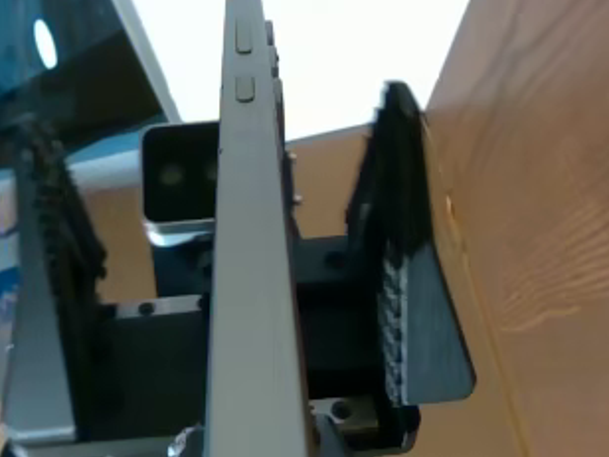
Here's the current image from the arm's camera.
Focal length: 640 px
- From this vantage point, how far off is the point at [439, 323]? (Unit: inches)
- Roughly 6.1 inches.
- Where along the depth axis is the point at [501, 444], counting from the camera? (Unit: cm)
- Roughly 88.4 centimeters.
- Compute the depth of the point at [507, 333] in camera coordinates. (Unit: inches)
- Roughly 32.7 inches.
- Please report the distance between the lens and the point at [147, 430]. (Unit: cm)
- Roughly 16.4 centimeters.
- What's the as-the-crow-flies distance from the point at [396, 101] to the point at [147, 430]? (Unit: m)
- Roughly 0.103 meters.
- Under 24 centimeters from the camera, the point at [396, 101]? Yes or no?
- Yes.
